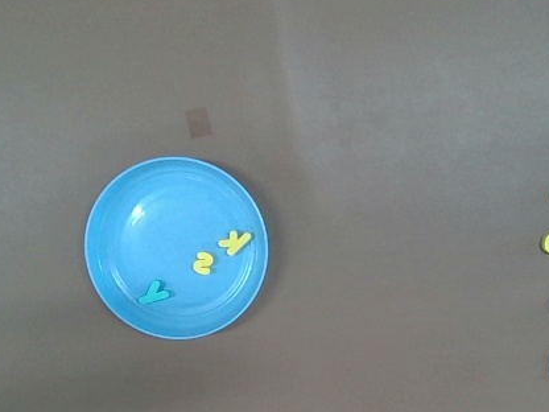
the blue plate - width ... 7.8 in
camera range to the blue plate ... 22.6 in
